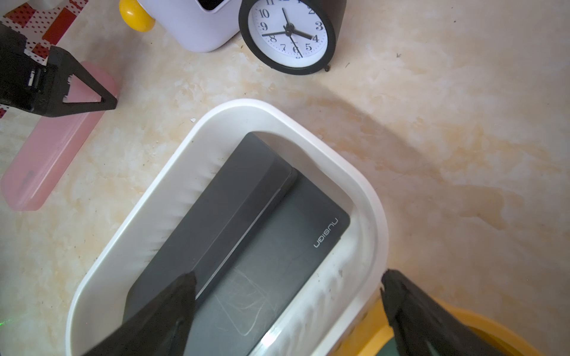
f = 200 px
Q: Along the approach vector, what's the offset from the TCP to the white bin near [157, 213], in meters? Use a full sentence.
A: The approach depth from the fingertips to the white bin near [157, 213] is about 0.080 meters.
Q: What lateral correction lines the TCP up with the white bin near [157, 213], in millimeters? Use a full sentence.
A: With respect to the gripper tips, the lateral displacement of the white bin near [157, 213] is 116 millimeters to the left.
